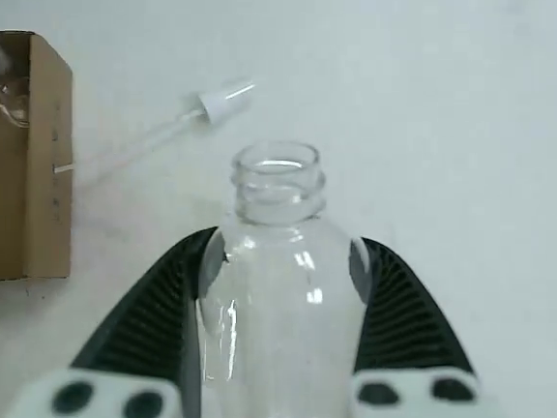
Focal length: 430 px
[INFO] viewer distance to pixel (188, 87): 34 cm.
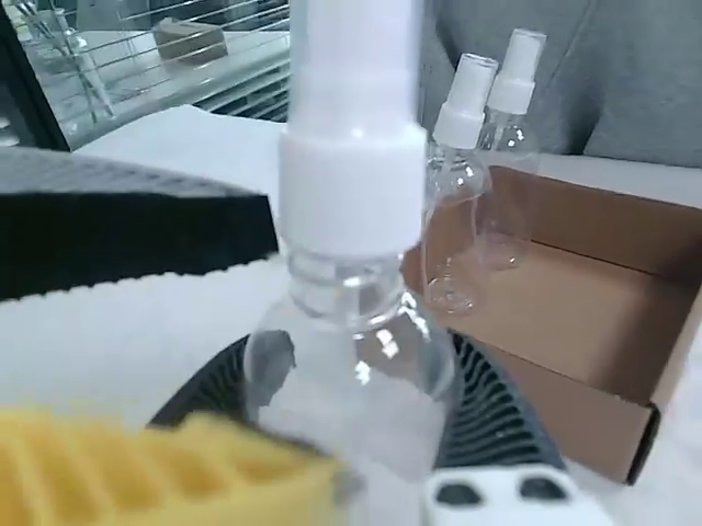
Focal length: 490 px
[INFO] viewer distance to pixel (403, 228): 8 cm.
